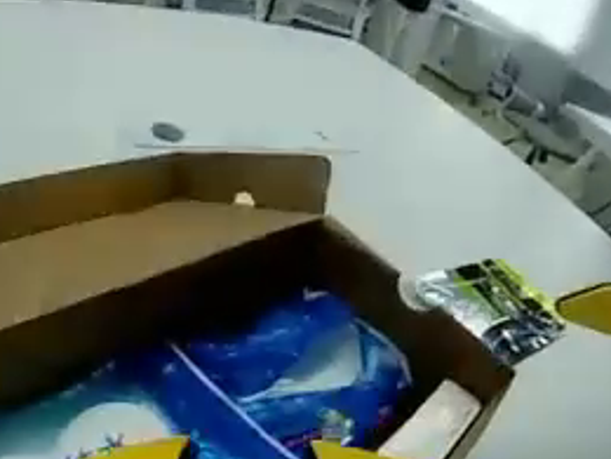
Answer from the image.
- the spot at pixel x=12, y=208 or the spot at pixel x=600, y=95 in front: spot at pixel x=12, y=208
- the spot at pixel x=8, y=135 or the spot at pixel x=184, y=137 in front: spot at pixel x=8, y=135
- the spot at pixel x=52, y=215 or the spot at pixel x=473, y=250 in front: spot at pixel x=52, y=215
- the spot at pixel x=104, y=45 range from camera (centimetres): 68.8
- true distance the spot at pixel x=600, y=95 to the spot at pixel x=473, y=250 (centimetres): 388.1
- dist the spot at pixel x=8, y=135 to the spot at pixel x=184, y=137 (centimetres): 19.2
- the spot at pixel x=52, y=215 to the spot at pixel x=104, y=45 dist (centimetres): 47.8
